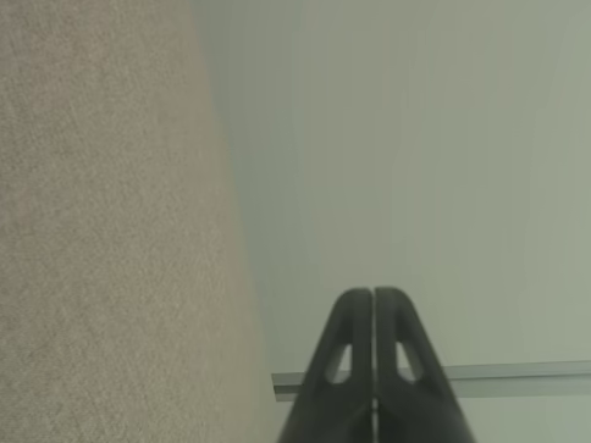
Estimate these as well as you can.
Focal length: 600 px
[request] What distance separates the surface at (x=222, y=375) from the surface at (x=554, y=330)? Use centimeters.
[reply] Approximately 56.6 cm.
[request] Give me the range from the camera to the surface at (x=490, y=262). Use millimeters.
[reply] About 781 mm from the camera.
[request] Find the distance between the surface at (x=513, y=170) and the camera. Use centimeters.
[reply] The surface at (x=513, y=170) sits about 71.5 cm away.
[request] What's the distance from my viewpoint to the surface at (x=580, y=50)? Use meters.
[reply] Depth: 0.636 m.
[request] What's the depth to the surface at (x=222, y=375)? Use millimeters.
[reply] It's roughly 411 mm from the lens.
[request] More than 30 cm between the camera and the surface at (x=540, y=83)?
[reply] yes
